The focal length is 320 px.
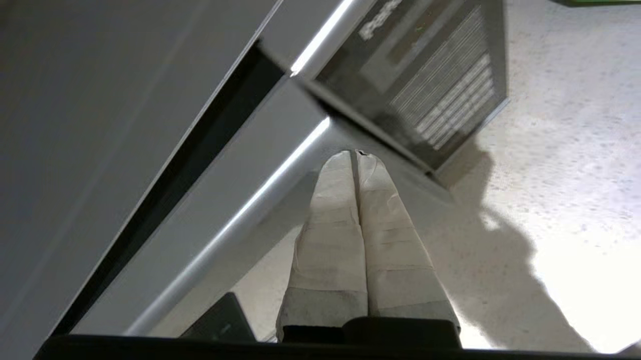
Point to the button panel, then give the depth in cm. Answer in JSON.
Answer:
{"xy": [440, 85], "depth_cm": 18.3}

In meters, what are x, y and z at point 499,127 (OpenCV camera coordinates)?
(0.184, -0.056, 0.334)

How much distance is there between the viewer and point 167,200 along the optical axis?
0.148 m

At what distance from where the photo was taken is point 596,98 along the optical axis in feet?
0.974

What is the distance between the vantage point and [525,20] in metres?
0.331

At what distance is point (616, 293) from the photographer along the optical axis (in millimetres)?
276

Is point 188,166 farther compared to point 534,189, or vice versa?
point 534,189

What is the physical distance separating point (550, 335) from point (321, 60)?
33.3cm

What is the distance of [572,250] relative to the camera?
11.57 inches

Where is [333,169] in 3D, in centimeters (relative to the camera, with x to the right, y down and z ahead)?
(0.4, -0.4, 11.1)

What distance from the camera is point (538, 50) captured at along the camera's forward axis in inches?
12.76

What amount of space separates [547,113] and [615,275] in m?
0.157

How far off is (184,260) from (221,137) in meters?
0.062

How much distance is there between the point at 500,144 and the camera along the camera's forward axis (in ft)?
1.091

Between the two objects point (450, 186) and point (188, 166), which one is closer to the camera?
point (188, 166)

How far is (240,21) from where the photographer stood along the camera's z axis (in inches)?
5.36

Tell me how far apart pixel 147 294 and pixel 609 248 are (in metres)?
0.360
